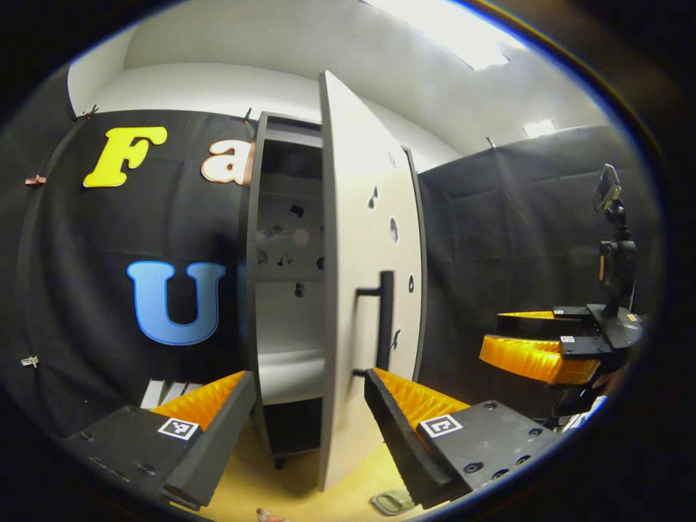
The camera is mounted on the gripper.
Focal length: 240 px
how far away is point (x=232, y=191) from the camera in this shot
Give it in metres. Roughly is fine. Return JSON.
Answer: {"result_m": 0.78}
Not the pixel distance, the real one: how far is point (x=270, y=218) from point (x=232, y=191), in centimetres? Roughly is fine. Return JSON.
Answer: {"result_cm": 29}
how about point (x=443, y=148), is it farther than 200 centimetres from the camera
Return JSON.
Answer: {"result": true}
